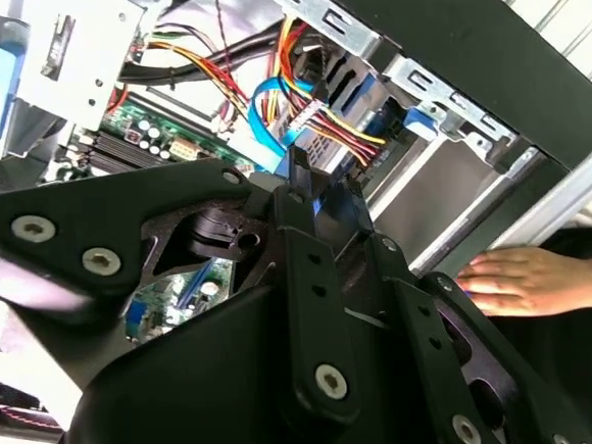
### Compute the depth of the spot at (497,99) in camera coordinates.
19 cm

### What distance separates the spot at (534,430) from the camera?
8 cm

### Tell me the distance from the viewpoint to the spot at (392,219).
33 cm

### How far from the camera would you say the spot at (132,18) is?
16 cm

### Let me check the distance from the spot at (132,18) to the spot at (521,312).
50 cm

